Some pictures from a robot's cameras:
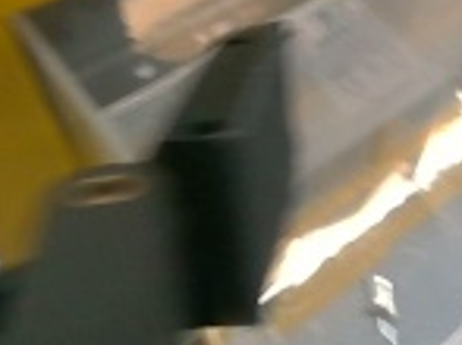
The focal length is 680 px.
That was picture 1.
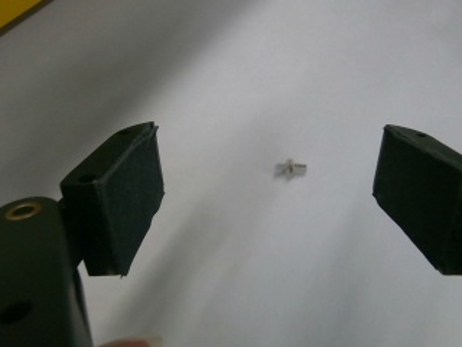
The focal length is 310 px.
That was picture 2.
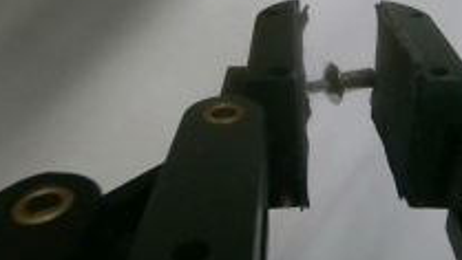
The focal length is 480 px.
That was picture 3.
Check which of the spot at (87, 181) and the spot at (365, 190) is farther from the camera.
Looks like the spot at (365, 190).
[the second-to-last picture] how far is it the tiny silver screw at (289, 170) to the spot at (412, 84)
roughly 10.4 cm
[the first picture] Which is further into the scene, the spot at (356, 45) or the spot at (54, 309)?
The spot at (356, 45) is further.
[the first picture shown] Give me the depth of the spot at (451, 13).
The camera is 16.9 cm from the spot at (451, 13).
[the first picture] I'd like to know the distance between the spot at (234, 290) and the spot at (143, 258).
Close to 2.1 cm.
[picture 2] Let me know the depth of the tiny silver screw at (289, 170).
16.5 cm, roughly.
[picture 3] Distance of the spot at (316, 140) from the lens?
Looks like 17.2 cm.
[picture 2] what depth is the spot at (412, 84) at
The depth is 19.1 cm.
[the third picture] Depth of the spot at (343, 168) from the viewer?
Depth: 16.9 cm.
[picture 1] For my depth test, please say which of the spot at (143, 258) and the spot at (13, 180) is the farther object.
The spot at (13, 180) lies farther out.
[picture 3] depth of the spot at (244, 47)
Roughly 18.0 cm from the viewpoint.
